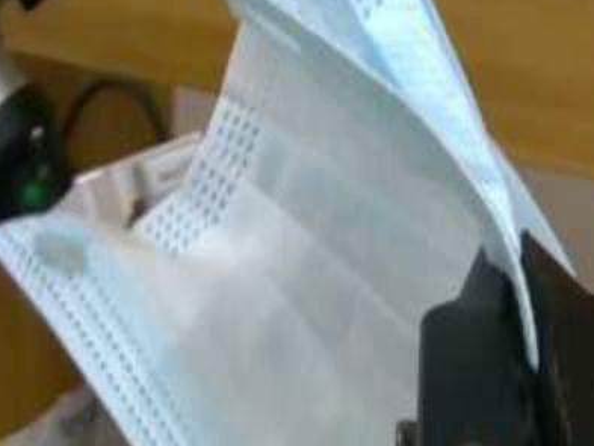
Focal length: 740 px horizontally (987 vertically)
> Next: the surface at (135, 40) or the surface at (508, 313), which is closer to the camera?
The surface at (508, 313)
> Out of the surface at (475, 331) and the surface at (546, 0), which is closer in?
The surface at (475, 331)
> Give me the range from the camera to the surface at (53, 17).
Approx. 434 millimeters
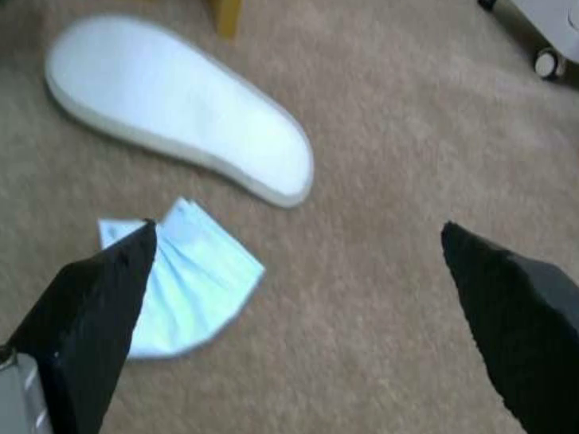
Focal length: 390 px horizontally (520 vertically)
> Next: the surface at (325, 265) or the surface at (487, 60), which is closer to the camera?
The surface at (325, 265)
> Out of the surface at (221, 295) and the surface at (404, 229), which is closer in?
The surface at (221, 295)
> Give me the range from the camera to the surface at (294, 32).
Approx. 609 millimeters
